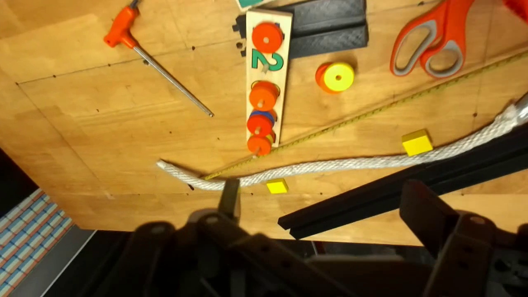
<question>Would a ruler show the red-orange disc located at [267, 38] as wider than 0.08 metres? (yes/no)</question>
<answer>No.</answer>
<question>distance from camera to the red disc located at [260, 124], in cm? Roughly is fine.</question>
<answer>About 42 centimetres.</answer>
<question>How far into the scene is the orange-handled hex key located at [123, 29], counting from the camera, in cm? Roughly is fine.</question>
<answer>About 42 centimetres.</answer>
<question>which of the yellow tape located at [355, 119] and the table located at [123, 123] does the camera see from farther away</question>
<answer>The table.</answer>
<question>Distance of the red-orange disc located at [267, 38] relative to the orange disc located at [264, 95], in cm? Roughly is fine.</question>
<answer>About 7 centimetres.</answer>
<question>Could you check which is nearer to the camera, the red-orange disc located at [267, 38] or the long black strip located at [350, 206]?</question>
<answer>The red-orange disc.</answer>
